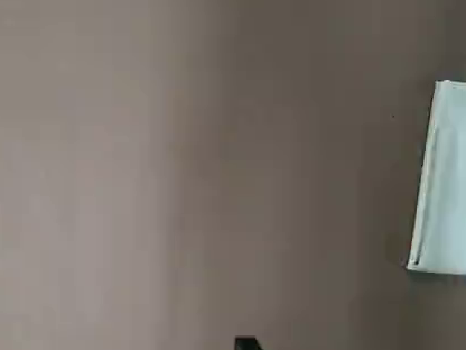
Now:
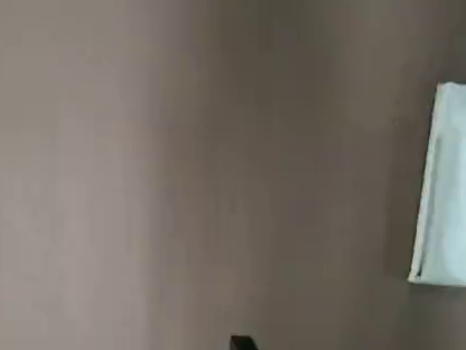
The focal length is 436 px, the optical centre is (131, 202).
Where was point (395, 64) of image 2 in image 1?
[396, 63]
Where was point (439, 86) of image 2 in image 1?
[437, 84]
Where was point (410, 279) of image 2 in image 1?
[409, 267]
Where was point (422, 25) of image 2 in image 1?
[422, 26]
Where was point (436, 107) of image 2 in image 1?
[434, 104]
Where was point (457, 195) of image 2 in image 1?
[454, 188]
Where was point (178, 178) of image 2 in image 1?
[189, 167]
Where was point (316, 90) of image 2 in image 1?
[320, 86]
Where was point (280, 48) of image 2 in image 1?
[287, 46]
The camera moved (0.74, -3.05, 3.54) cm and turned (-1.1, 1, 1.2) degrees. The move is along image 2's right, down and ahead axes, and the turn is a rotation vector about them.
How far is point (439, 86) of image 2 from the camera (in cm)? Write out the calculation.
Same point in image 1: (437, 84)
Lens distortion: small
With the camera's turn undone = (437, 84) rotated by (1.1, -1, -1.2) degrees = (425, 70)
Parallax in y = 70 - 86 = -16 px
Pixels from centre = 70 - 202 = -132 px
Depth = (focal length * move down - pixels from centre * move ahead) / parallax = (436 * (-3.05) - (-132) * 3.54) / (-16) = (-1329.8 - (-467.28)) / (-16) = -862.52 / (-16) = 53.9 cm
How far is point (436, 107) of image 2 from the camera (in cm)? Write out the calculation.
Same point in image 1: (434, 104)
Lens distortion: small
With the camera's turn undone = (434, 104) rotated by (1.1, -1, -1.2) degrees = (422, 90)
Parallax in y = 90 - 107 = -17 px
Pixels from centre = 90 - 202 = -112 px
Depth = (focal length * move down - pixels from centre * move ahead) / parallax = (436 * (-3.05) - (-112) * 3.54) / (-17) = (-1329.8 - (-396.48)) / (-17) = -933.32 / (-17) = 54.9 cm
